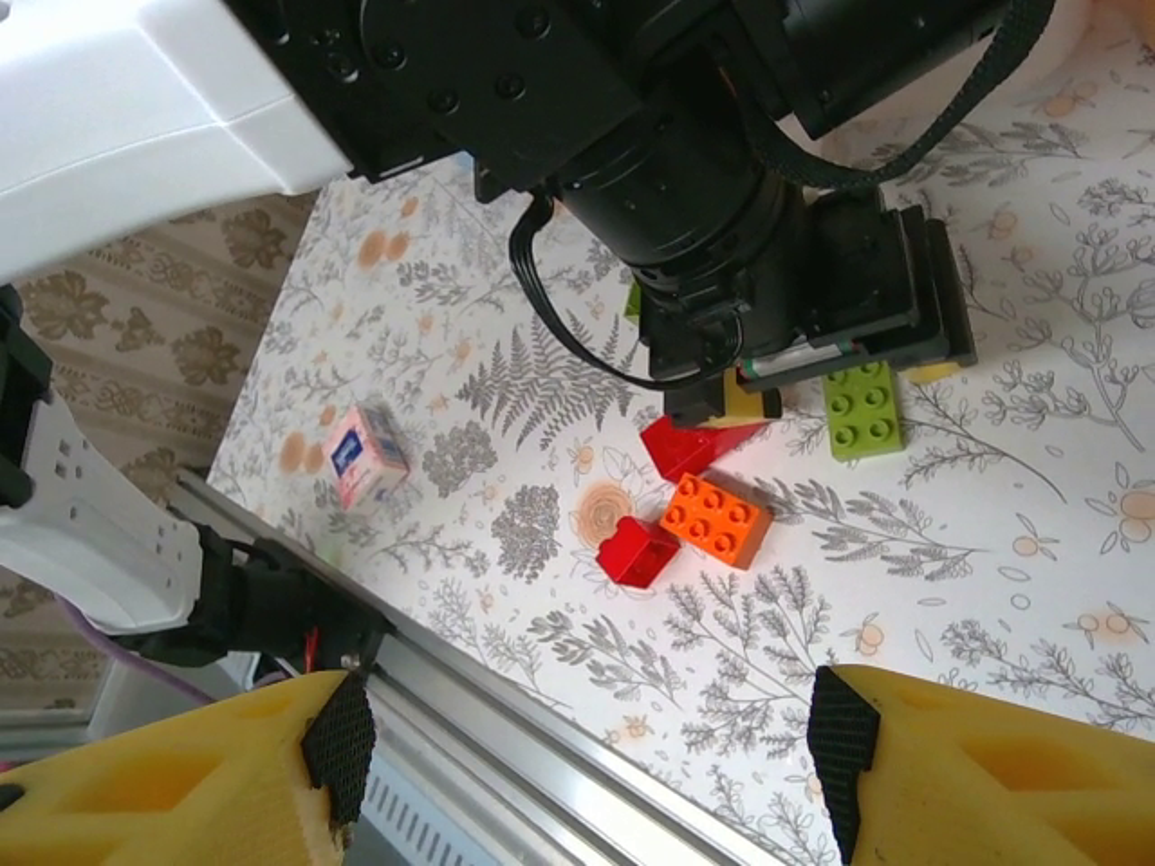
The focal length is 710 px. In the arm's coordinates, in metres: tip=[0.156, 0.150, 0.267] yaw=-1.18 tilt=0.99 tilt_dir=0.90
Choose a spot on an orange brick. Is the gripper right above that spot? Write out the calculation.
Orange brick: pixel (711, 518)
Going straight down, the gripper lands at: (958, 701)
Error right in the picture ~ -0.092 m
Error up in the picture ~ 0.089 m
Picture right, in the arm's axes = (cos(yaw), sin(yaw)) = (cos(-1.18), sin(-1.18)) = (0.381, -0.925)
Picture up, in the arm's axes = (-sin(yaw), cos(yaw)) = (0.925, 0.381)
Move = error right * picture right + error up * picture up = -0.092 * (0.381, -0.925) + 0.089 * (0.925, 0.381) = (0.047, 0.119) m
Target = tip + move = (0.156, 0.150) + (0.047, 0.119) = (0.203, 0.269) m
Distance to move = sqrt(0.047**2 + 0.119**2) = 0.128 m
Lined up (within 0.02 m)? 0.128 >= 0.02, so no
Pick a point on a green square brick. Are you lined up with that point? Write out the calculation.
Green square brick: pixel (859, 396)
Going straight down, the gripper lands at: (958, 701)
Error right in the picture ~ -0.014 m
Error up in the picture ~ 0.138 m
Picture right, in the arm's axes = (cos(yaw), sin(yaw)) = (cos(-1.18), sin(-1.18)) = (0.381, -0.925)
Picture up, in the arm's axes = (-sin(yaw), cos(yaw)) = (0.925, 0.381)
Move = error right * picture right + error up * picture up = -0.014 * (0.381, -0.925) + 0.138 * (0.925, 0.381) = (0.122, 0.066) m
Target = tip + move = (0.156, 0.150) + (0.122, 0.066) = (0.278, 0.216) m
Distance to move = sqrt(0.122**2 + 0.066**2) = 0.139 m
Lined up (within 0.02 m)? 0.139 >= 0.02, so no
